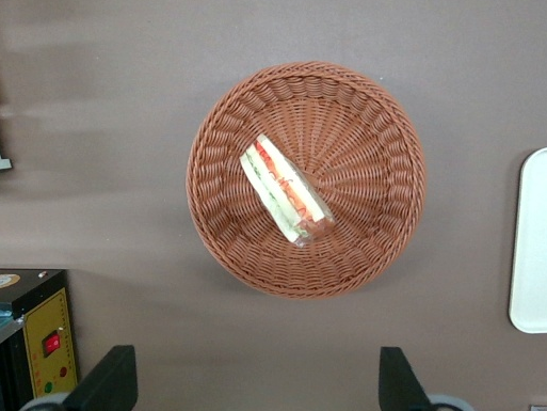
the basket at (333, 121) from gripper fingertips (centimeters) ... 41.1
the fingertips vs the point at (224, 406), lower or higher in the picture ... higher
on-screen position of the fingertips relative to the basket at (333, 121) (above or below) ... below
